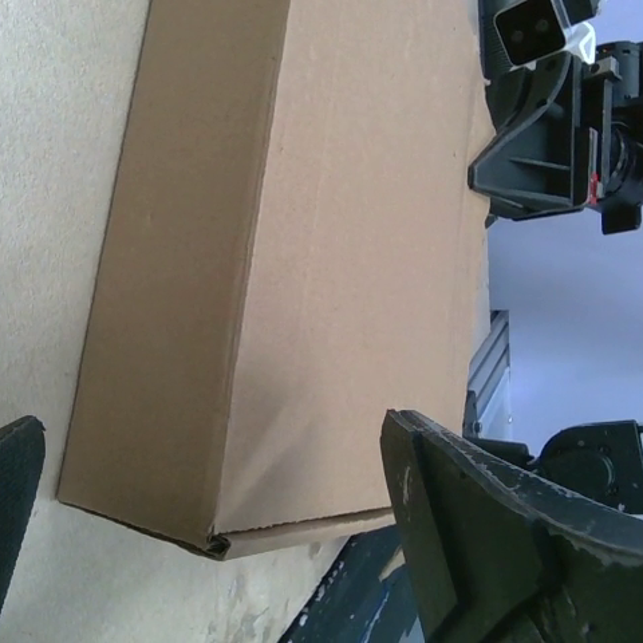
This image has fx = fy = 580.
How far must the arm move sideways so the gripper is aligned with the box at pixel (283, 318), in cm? right 1.7
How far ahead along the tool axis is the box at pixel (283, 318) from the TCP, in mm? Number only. 34
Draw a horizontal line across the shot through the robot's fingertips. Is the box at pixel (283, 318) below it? no
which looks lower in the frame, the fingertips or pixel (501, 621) pixel (501, 621)
